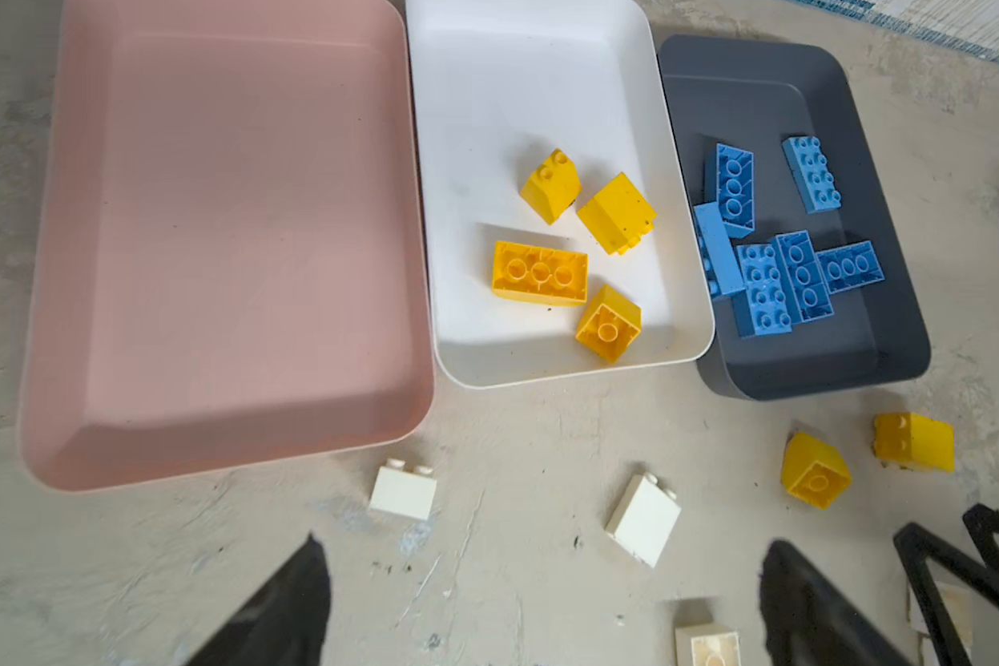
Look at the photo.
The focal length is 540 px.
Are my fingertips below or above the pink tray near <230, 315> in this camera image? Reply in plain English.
The fingertips appear below the pink tray near <230, 315> in the camera image.

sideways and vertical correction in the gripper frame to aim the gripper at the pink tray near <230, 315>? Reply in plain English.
Move 7.0 inches left and 3.2 inches down.

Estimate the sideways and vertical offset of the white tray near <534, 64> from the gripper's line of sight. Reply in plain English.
It needs 0.1 inches left and 0.9 inches up.

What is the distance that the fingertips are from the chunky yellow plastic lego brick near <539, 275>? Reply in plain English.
It measures 10.6 inches.

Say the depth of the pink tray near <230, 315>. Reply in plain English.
It's about 12.3 inches away.

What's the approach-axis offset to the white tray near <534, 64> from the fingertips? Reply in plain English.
It's 15.1 inches.

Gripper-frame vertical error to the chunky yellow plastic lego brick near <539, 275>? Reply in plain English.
Go 3.3 inches down.

